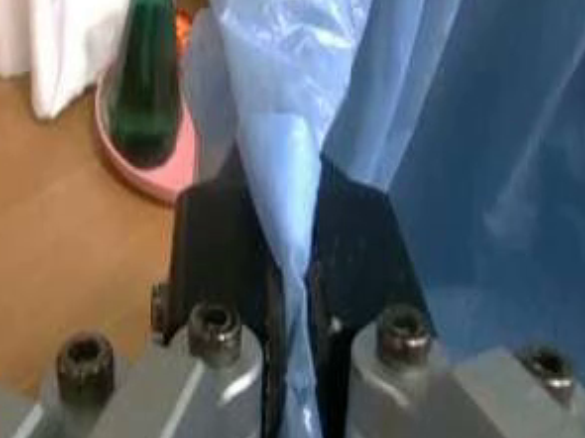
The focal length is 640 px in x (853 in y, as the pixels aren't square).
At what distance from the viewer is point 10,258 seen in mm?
588

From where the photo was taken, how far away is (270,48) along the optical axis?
0.10 metres

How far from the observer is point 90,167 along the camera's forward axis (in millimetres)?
665

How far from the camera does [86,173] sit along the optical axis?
66.0 centimetres

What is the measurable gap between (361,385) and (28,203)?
1.975ft

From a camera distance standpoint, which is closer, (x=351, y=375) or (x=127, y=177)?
(x=351, y=375)

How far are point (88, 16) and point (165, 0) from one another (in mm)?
111

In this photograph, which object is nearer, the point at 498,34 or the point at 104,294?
the point at 498,34

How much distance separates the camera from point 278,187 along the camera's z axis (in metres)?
0.10

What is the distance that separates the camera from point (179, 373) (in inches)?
3.24

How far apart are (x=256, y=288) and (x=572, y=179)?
17.7 cm

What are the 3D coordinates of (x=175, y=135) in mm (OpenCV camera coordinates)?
(-127, -67, 682)

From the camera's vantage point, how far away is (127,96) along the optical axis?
2.085 ft

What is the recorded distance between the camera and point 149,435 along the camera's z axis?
7.5cm

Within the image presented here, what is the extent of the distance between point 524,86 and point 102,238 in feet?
1.58

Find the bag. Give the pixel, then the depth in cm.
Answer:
[542,26], 20.8 cm

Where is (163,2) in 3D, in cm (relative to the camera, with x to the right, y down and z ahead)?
(-12.5, -15.6, 60.3)

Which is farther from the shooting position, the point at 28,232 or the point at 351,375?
the point at 28,232
